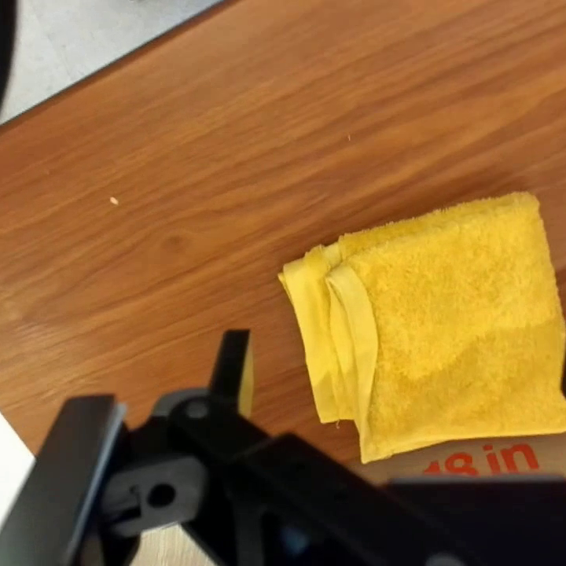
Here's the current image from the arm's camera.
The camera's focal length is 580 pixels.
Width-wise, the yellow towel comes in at 18 cm.
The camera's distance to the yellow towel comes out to 40 cm.
